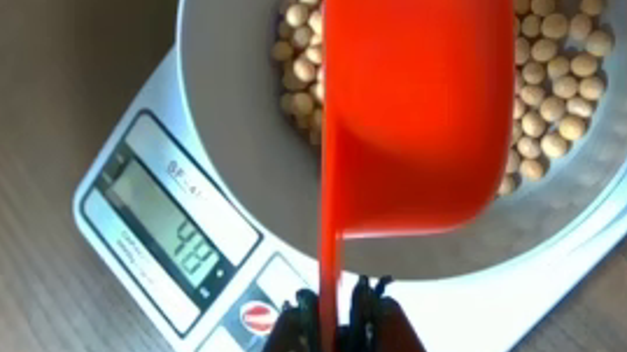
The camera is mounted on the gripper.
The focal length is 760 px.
Point (266, 92) has a depth from the camera of 21.8cm.
Between point (59, 110) and point (516, 203), the one closer to the camera is point (516, 203).
A straight line from point (178, 238) to point (516, 203) would be 13.1cm long.
Between point (178, 238) and point (492, 257), the one more in the foreground is point (492, 257).
The distance between the lens and point (439, 285) is 17.1cm.
The distance separating point (59, 110) and point (266, 92) is roughly 14.2cm.
Point (117, 273) appears at a camera distance of 29.4cm.
